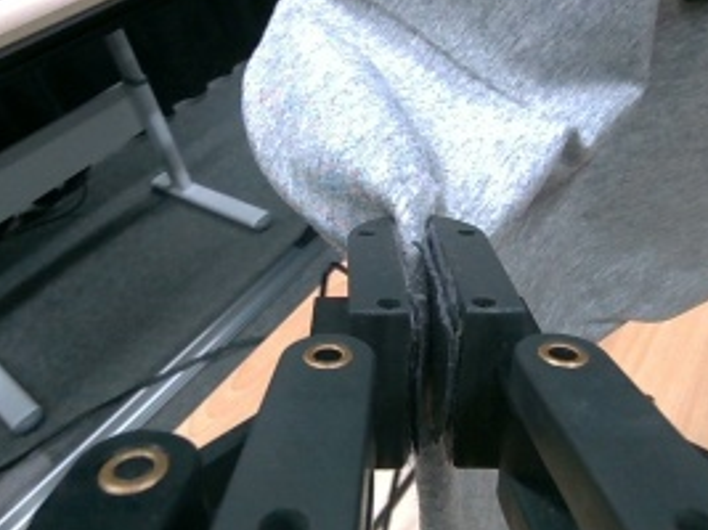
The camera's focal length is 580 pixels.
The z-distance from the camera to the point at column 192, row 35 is 229.2 cm.
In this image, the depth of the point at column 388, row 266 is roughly 9.6 cm.
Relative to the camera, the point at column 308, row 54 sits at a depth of 14.6 cm.
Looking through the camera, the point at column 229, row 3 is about 238.2 cm away.
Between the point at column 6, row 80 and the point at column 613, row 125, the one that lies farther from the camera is the point at column 6, row 80.
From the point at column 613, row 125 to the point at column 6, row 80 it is 95.5 cm.
